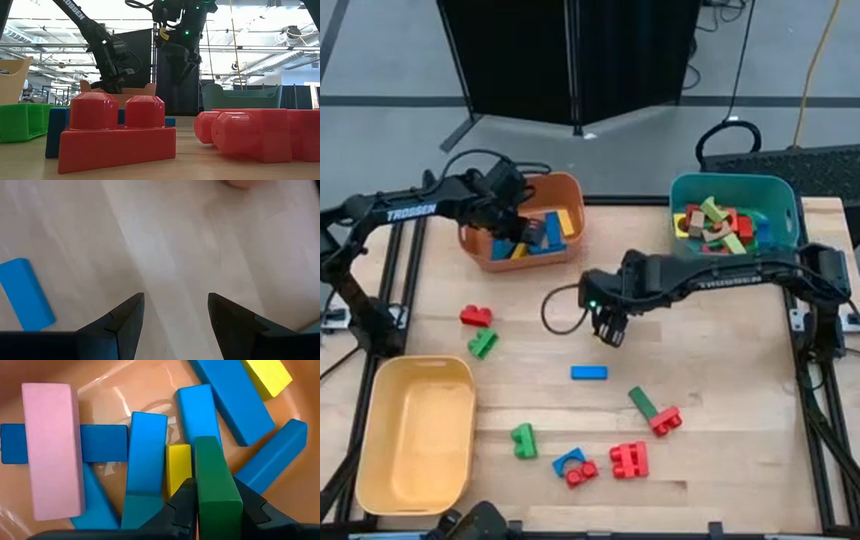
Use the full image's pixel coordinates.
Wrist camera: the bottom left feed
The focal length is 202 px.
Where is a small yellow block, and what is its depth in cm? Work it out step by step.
Position in the image: (178, 466)
Edges: (166, 471), (191, 470)
Size in pixels = sqrt((191 - 166)**2 + (471 - 470)**2) = 25 px
Physical size ~ 1.6 cm
Distance = focal length * physical size / size in pixels = 202 * 1.6 / 25 = 12.9 cm
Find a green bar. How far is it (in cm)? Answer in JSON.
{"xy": [216, 487], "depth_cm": 7.7}
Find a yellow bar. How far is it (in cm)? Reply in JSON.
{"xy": [261, 366], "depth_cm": 15.4}
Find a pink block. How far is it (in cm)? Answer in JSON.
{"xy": [51, 447], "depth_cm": 10.8}
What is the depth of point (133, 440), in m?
0.132
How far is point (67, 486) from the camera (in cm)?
11.3
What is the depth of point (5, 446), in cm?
11.8
